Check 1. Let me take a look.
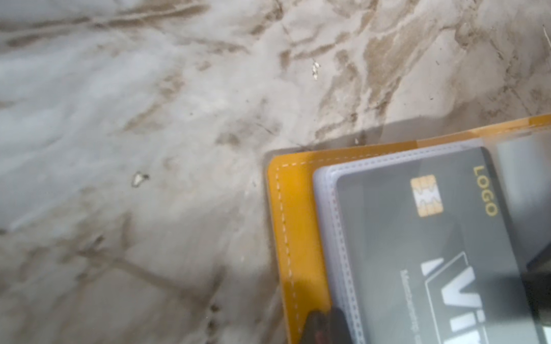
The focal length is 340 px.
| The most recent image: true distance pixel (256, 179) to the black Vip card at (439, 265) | 2 in |
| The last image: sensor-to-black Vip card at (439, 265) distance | 4 in |
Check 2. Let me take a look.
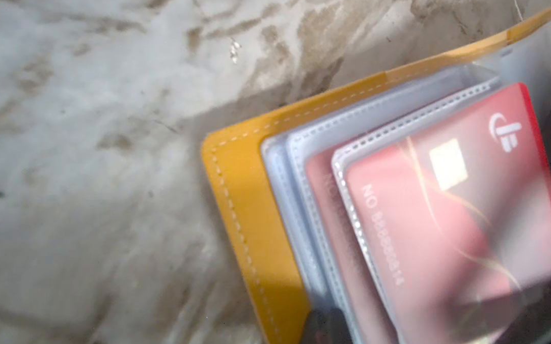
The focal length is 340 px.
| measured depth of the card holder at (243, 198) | 4 in |
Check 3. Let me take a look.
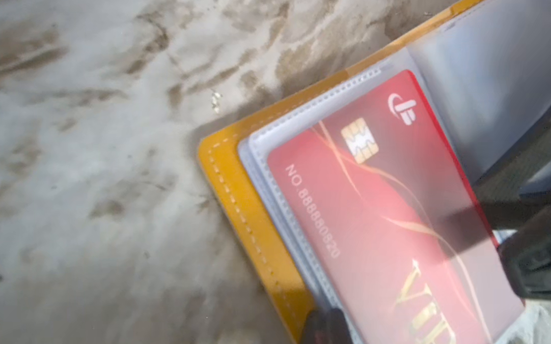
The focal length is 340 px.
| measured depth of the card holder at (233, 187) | 4 in |
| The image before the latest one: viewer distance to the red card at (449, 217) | 3 in |
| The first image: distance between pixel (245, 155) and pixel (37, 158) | 2 in |
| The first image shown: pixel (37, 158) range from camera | 4 in |
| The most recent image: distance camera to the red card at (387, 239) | 4 in |
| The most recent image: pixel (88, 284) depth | 4 in |
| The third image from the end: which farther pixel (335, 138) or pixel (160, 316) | pixel (335, 138) |
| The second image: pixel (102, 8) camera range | 4 in |
